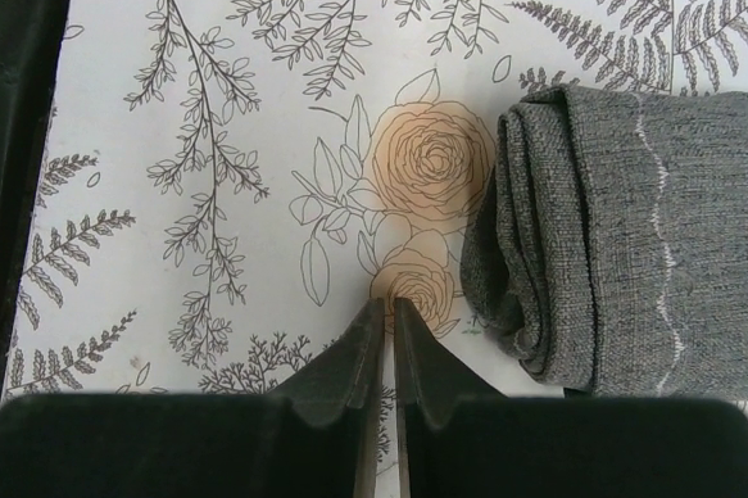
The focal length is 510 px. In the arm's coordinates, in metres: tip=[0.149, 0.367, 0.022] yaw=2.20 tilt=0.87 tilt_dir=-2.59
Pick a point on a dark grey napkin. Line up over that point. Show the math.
Dark grey napkin: at (633, 258)
Where the gripper would land: (386, 307)
Gap right in the image ≈ 0.059 m
Gap up in the image ≈ 0.016 m
Image right, in the arm's axes = (cos(yaw), sin(yaw)) = (cos(2.20), sin(2.20)) = (-0.589, 0.808)
Image up, in the arm's axes = (-sin(yaw), cos(yaw)) = (-0.808, -0.589)
Move = gap right × image right + gap up × image up = 0.059 × (-0.589, 0.808) + 0.016 × (-0.808, -0.589) = (-0.048, 0.038) m
New position = tip + move = (0.149, 0.367) + (-0.048, 0.038) = (0.101, 0.405) m
Length of the move = √((-0.048)² + 0.038²) = 0.061 m
Already lined up (within 0.02 m)? 0.061 ≥ 0.02, so no
